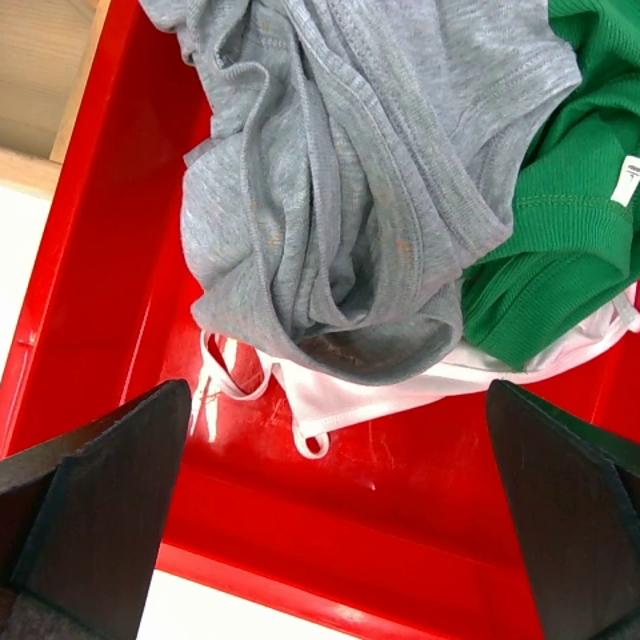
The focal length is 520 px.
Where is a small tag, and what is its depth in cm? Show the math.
Location: (635, 166)
Edges: (620, 203), (637, 157)
Span in the image = sqrt((637 - 620)^2 + (203 - 157)^2) = 49 px
True span ≈ 1.8 cm
Distance = focal length * true span / span in the image = 520 * 1.8 / 49 = 19.1 cm
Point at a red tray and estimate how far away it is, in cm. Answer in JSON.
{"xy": [383, 539], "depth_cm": 26.6}
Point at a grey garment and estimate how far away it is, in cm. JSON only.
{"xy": [351, 180], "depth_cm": 16.5}
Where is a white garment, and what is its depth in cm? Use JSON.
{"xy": [327, 403], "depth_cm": 27.2}
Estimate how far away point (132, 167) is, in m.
0.254
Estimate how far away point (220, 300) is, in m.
0.197
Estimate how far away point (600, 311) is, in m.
0.258
